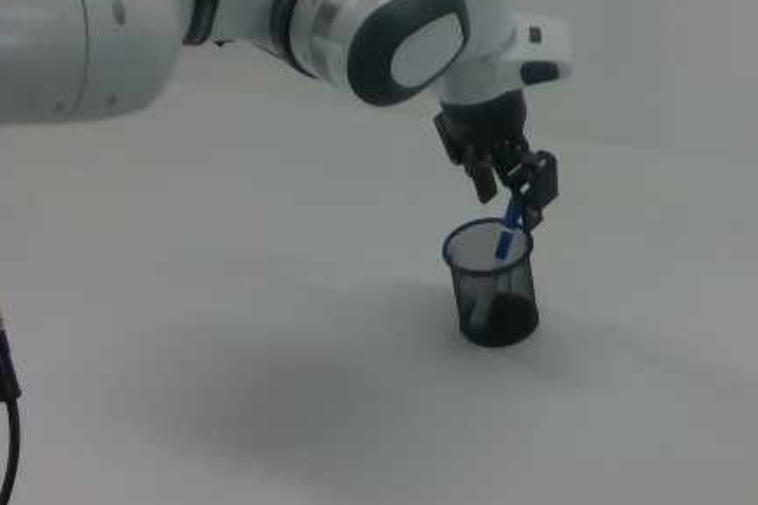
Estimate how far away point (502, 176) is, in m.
0.982
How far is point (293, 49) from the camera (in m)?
0.834
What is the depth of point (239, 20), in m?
0.828
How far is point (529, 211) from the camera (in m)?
1.011
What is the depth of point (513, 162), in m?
0.965
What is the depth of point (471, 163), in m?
1.016
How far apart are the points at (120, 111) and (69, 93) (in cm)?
4.0
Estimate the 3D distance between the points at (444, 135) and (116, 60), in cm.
45.1
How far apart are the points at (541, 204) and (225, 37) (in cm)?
32.5
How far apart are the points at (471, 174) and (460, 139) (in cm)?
9.7
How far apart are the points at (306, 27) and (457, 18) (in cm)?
11.5
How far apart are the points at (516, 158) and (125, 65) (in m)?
0.417
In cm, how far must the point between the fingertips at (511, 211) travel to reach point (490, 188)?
3.3
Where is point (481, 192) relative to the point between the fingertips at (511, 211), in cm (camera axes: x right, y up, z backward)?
-2.9, 1.9, -0.6
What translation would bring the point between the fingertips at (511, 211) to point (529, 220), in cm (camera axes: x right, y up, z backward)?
1.5, -0.7, 3.6
